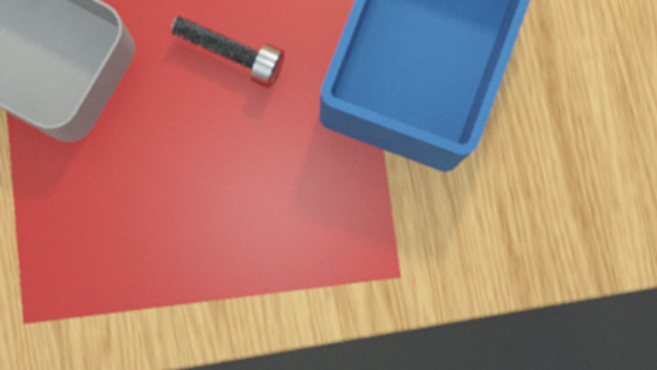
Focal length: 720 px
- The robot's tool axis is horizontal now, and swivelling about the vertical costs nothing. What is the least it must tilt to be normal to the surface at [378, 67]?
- Approx. 90 deg
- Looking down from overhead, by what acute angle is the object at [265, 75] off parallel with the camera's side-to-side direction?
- Approx. 24 deg
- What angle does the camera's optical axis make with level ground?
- Approx. 80 deg
